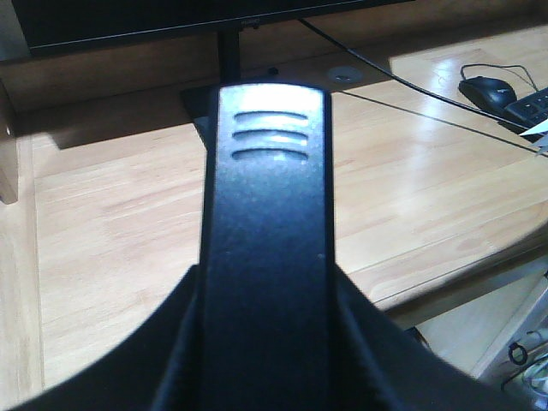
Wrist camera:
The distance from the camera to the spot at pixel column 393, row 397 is 2.3 in.
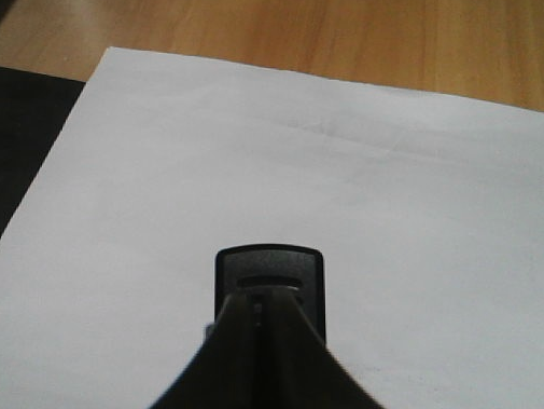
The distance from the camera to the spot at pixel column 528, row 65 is 12.8 in.
